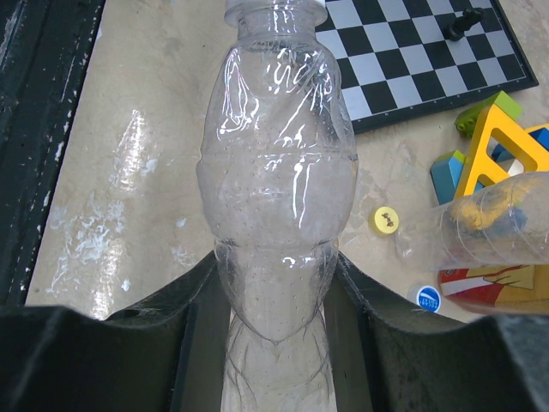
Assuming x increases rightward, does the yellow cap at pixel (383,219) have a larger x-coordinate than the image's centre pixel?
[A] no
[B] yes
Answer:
B
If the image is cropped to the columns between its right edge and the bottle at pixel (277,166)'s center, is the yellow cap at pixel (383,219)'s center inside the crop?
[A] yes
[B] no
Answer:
A
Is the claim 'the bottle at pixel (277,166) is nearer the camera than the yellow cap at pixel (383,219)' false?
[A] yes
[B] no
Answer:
B
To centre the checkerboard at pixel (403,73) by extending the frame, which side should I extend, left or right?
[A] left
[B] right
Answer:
B
